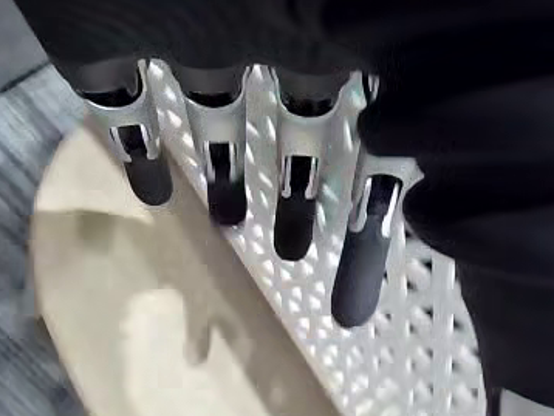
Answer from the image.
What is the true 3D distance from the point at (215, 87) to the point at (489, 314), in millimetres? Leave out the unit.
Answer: 68
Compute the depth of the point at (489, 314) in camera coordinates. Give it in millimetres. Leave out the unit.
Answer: 58
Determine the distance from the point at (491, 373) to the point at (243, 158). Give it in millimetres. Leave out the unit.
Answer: 120
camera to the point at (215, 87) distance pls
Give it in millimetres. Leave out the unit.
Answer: 100
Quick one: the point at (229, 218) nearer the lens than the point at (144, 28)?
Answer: No.
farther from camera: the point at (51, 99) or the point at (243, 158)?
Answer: point at (51, 99)
